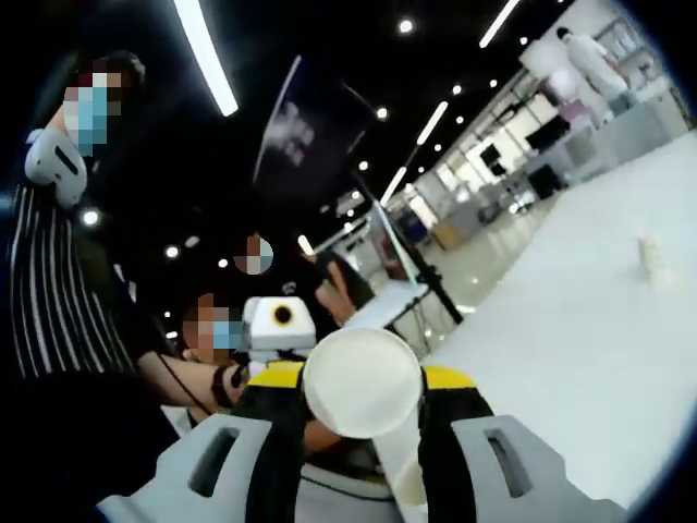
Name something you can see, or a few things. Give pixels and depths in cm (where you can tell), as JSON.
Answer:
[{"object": "white paper cup", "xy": [362, 384], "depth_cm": 8.9}, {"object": "table", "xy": [566, 360]}]

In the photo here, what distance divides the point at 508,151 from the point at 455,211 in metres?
1.966

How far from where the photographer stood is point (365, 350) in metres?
0.099

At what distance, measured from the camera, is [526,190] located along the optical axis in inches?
152.50

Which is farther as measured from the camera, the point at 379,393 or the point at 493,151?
the point at 493,151

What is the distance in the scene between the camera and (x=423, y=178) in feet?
16.367

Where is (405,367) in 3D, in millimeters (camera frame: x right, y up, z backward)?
(20, -46, -95)

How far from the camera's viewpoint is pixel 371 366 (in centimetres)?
9.4

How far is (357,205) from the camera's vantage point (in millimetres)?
5310

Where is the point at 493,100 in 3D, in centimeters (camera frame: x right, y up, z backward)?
(305.5, 377.9, -362.6)

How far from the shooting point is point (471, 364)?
0.391 m

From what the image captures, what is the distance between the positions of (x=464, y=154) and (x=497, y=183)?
100.0 cm

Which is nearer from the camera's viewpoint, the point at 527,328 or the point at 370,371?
the point at 370,371

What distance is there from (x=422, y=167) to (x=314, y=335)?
5505 millimetres

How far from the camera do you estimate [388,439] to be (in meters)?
0.333

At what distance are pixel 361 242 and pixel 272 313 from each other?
17.070ft

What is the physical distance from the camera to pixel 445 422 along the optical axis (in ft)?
0.199

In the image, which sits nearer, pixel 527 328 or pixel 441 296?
pixel 527 328
